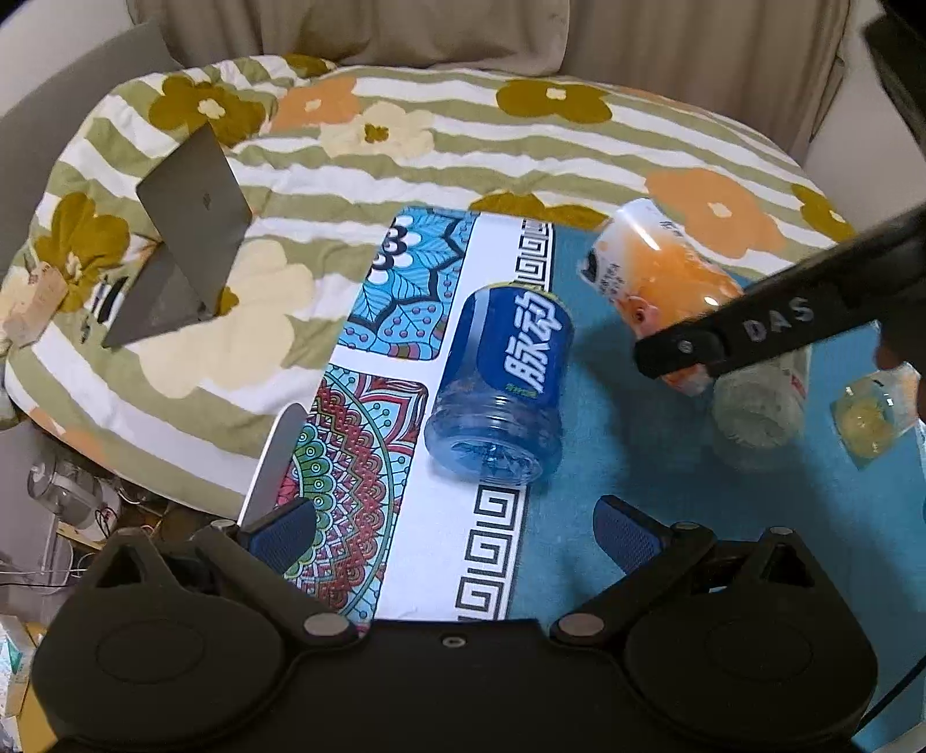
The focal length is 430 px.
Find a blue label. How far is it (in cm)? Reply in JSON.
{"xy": [513, 336], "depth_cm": 19.6}
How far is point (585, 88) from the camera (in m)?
0.818
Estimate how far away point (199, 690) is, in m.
0.040
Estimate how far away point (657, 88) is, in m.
0.965
